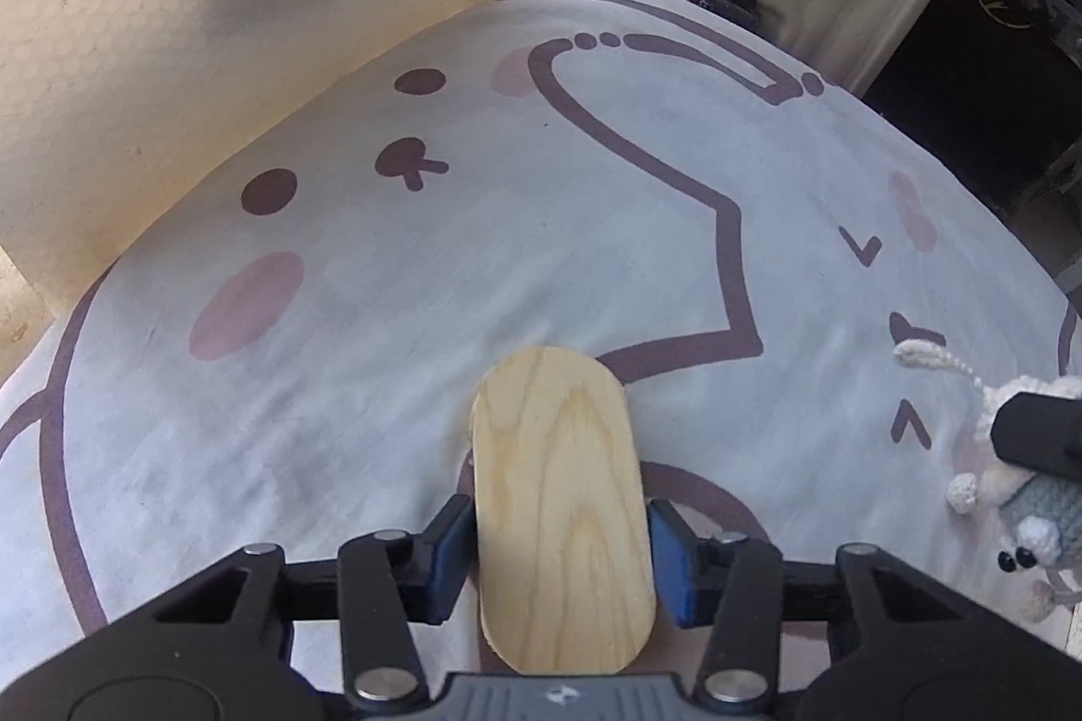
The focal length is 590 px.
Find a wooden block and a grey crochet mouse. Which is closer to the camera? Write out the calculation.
Wooden block: at (564, 544), depth ≈ 13.5 cm
Grey crochet mouse: at (1059, 523), depth ≈ 10.5 cm
Depths: 10.5 < 13.5
Answer: grey crochet mouse
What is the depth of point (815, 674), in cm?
15.9
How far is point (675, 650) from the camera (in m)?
0.15
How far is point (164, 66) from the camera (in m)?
0.17
